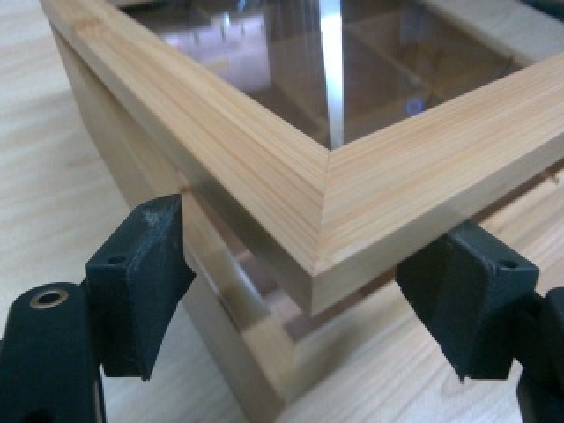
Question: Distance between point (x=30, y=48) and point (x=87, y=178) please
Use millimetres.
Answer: About 164 millimetres.

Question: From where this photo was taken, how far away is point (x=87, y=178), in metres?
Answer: It's roughly 0.229 metres from the lens.

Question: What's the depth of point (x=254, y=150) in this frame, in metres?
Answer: Point (x=254, y=150) sits about 0.087 metres away.

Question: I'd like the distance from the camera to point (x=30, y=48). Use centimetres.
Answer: Close to 30.4 centimetres.

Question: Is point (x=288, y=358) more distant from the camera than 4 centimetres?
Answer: yes

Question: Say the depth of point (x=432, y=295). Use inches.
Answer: It's 3.4 inches away.

